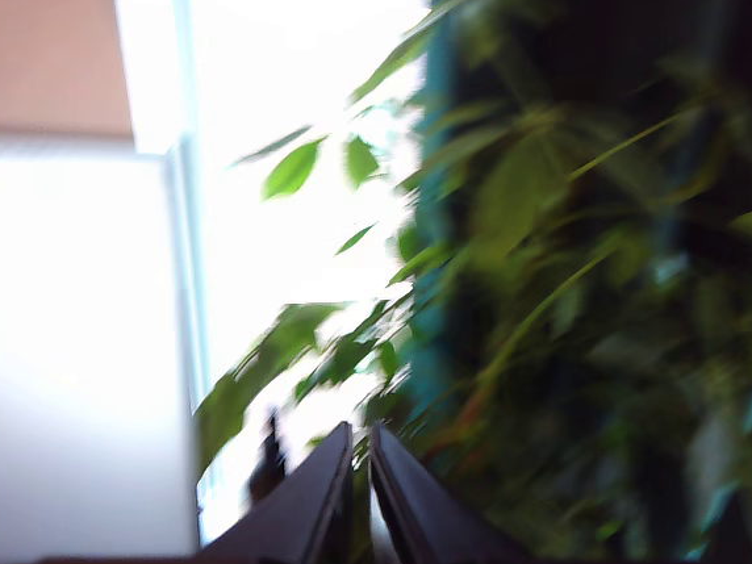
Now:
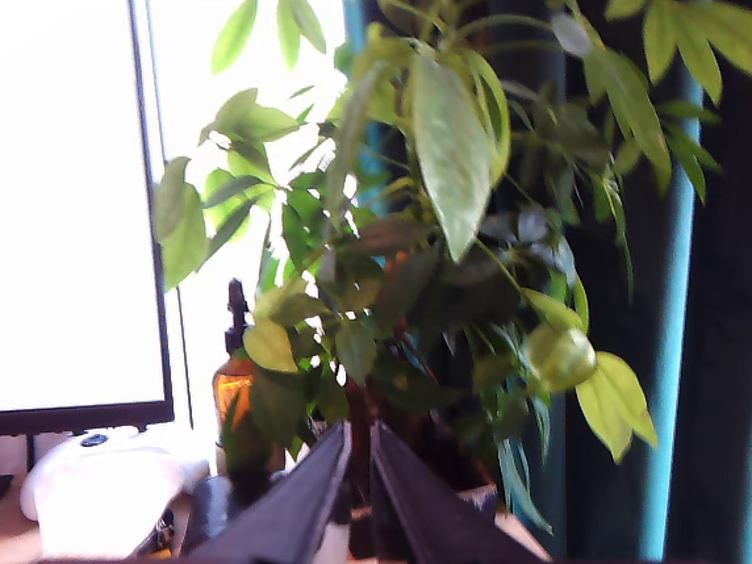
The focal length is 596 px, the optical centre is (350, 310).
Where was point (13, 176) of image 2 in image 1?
[48, 394]
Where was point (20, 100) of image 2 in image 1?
[53, 321]
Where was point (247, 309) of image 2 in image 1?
[285, 445]
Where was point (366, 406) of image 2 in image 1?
hidden
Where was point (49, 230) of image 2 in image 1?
[87, 444]
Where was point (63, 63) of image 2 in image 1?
[102, 286]
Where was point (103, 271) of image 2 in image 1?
[143, 481]
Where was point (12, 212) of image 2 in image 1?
[48, 427]
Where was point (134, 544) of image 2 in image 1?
out of view
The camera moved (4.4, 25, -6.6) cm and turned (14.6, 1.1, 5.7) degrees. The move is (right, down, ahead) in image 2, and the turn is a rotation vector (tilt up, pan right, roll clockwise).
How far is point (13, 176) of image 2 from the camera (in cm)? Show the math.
Same point in image 1: (48, 394)
Lens distortion: small
Without the rotation = (48, 394) rotated by (-14.6, -1.1, -5.7) degrees = (27, 594)
Shift in y = 594 − 176 = 418 px
Pixels from centre = 594 − 310 = 284 px
Depth = (focal length × move down − pixels from centre × move ahead) / shift = (596 × 25 − 284 × (-6.6)) / 418 = (14900 − (-1874.4)) / 418 = 16774.4 / 418 = 40.1 cm
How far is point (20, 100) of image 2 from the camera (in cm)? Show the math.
Same point in image 1: (53, 321)
Lens distortion: small
Without the rotation = (53, 321) rotated by (-14.6, -1.1, -5.7) degrees = (35, 510)
Shift in y = 510 − 100 = 410 px
Pixels from centre = 510 − 310 = 200 px
Depth = (focal length × move down − pixels from centre × move ahead) / shift = (596 × 25 − 200 × (-6.6)) / 410 = (14900 − (-1320)) / 410 = 16220 / 410 = 39.6 cm
